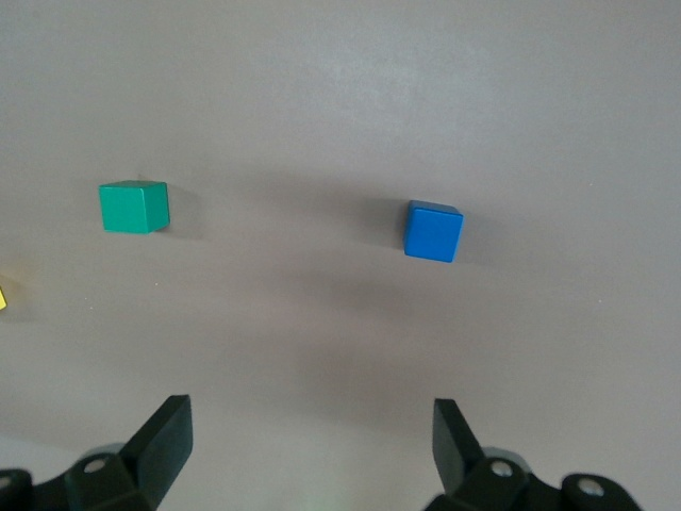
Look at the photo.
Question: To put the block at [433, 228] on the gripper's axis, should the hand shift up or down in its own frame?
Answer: In gripper coordinates, pointing straight at the block at [433, 228] requires the gripper to move up.

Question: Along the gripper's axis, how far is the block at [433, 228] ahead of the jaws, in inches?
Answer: The approach-axis offset between the TCP and the block at [433, 228] is 9.7 inches.

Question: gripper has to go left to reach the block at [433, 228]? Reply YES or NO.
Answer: NO

